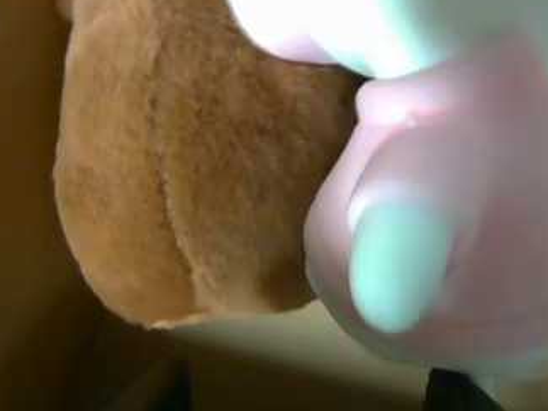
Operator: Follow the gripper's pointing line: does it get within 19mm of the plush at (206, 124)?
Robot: No.
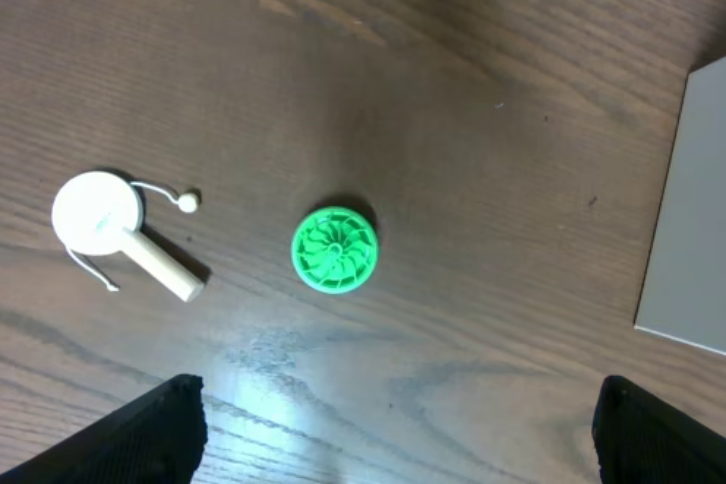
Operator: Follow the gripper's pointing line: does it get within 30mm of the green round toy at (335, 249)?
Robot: No.
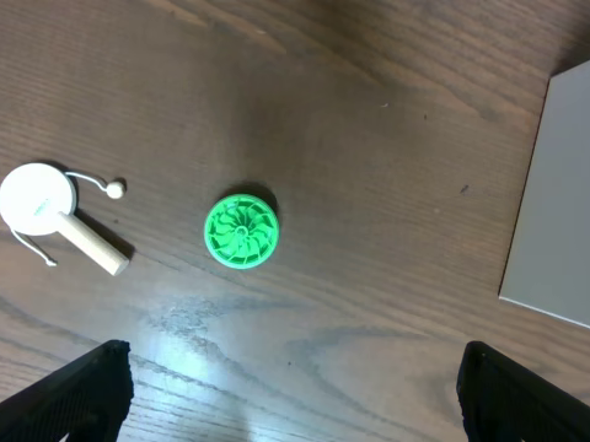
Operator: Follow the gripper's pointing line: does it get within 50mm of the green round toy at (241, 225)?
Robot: No.
